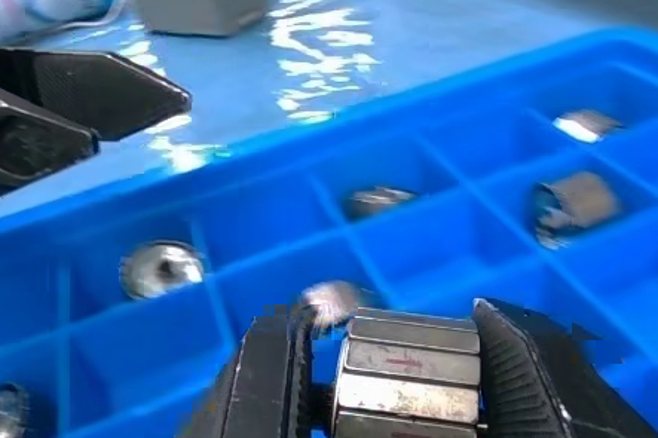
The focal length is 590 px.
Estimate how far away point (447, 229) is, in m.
0.223
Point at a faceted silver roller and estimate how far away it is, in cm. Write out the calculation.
Position in the image: (161, 267)
Endpoints: (121, 280), (200, 254)
Size in pixels = sqrt((200 - 121)**2 + (280 - 254)**2) = 83 px
Real size ~ 3.1 cm
Distance = focal length * real size / size in pixels = 590 * 3.1 / 83 = 22.0 cm
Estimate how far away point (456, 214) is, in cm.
22.3
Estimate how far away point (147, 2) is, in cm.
58.1
